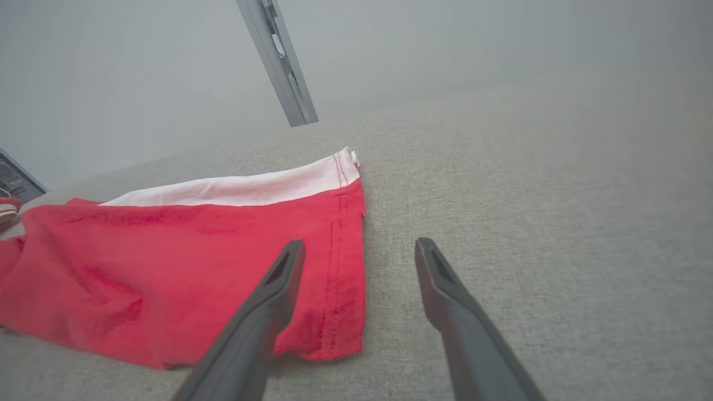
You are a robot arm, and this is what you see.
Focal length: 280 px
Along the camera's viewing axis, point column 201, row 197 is 21 centimeters out.
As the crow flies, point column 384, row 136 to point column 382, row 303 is 18 centimeters.
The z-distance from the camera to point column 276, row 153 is 30 centimeters.
